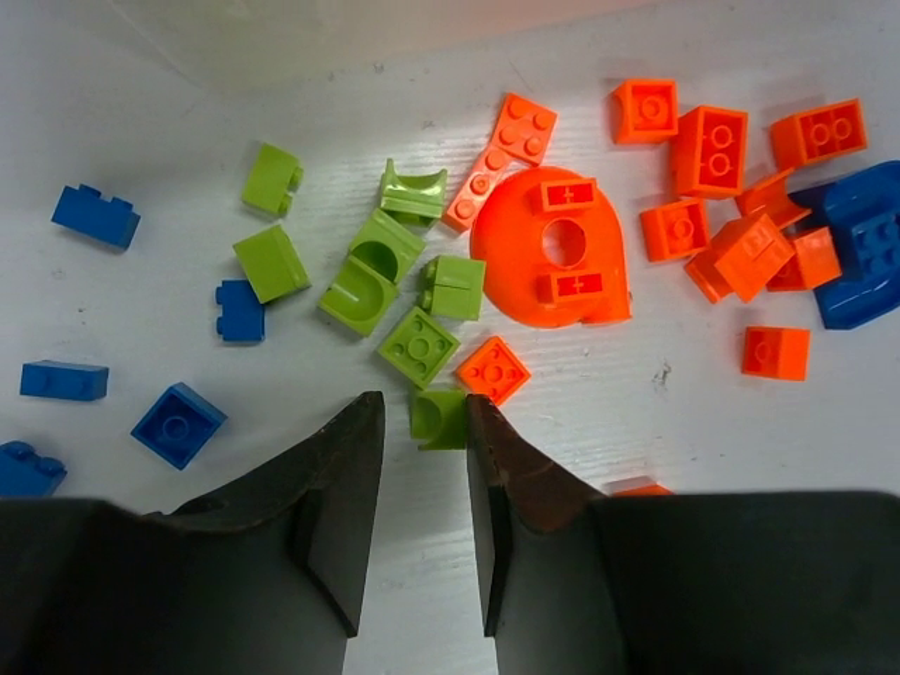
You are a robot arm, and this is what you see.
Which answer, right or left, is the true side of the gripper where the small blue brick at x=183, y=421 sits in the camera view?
left
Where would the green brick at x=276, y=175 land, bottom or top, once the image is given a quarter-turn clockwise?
top
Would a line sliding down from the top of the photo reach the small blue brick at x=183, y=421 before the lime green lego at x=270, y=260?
no
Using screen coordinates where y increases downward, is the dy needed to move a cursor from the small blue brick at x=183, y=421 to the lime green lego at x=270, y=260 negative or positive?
negative
